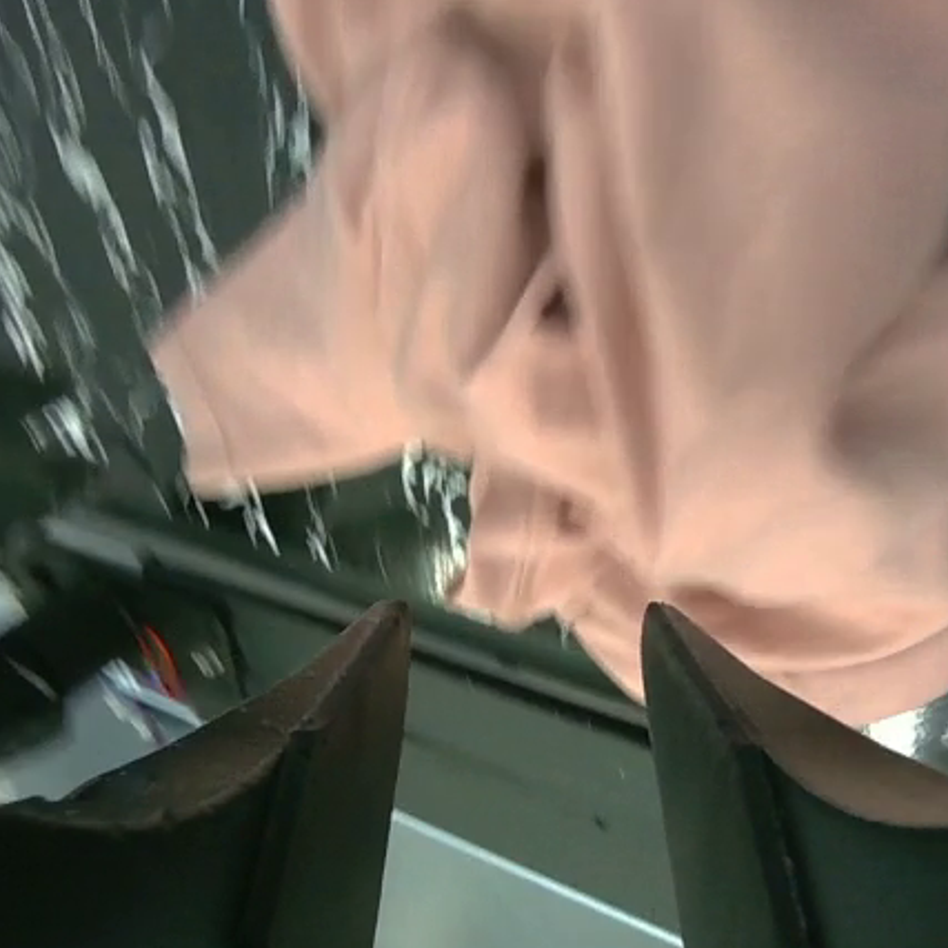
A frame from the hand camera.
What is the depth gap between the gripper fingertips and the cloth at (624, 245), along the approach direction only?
The approach depth from the fingertips to the cloth at (624, 245) is about 4.2 inches.
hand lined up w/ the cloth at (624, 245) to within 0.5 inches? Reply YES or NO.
NO
